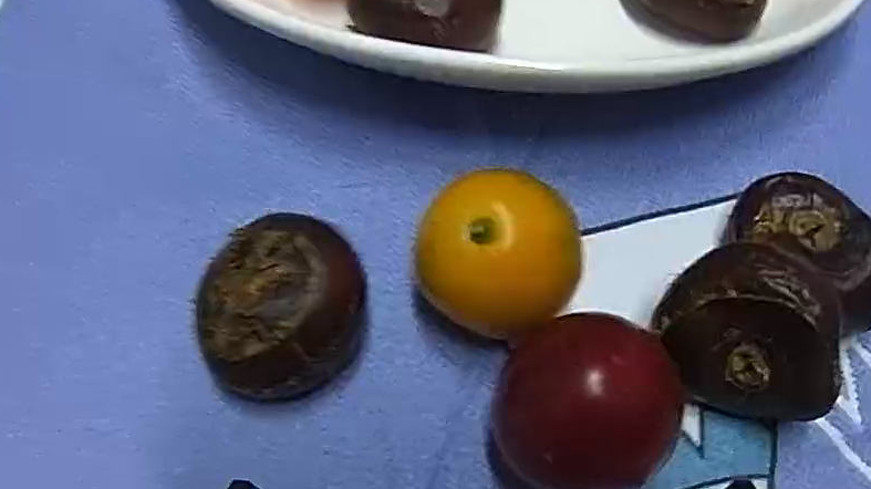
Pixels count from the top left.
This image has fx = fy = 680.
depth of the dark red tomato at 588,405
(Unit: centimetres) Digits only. 11.9
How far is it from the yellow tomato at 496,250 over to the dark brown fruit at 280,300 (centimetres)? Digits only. 4.6
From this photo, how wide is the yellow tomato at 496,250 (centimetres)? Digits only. 3.4
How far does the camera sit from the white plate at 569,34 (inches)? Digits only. 7.2
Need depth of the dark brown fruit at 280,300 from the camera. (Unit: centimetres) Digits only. 13.7
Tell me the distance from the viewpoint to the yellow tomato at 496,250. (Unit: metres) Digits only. 0.129
